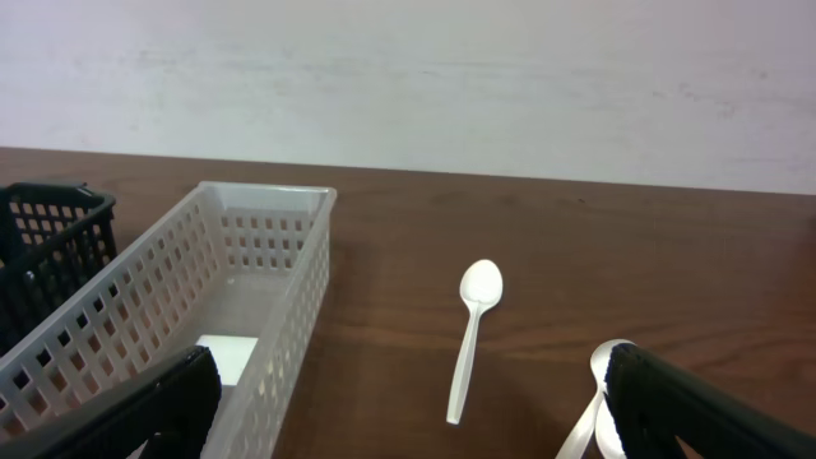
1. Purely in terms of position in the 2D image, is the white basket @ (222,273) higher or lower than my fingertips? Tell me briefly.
In the 2D image, the white basket @ (222,273) appears higher than the fingertips.
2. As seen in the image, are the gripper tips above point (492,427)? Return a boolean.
True.
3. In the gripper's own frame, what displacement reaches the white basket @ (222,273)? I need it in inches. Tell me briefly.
You'd move 6.5 in left, 4.8 in down and 9.8 in forward.
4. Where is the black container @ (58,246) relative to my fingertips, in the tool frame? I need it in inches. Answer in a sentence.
Move the gripper 9.9 in left, 2.5 in down and 7.5 in forward.
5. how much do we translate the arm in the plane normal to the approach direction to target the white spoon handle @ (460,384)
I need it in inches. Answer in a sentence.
The gripper is lined up with the white spoon handle @ (460,384) once it moves 1.6 in right and 6.0 in down.
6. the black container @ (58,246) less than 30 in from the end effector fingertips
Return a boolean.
True
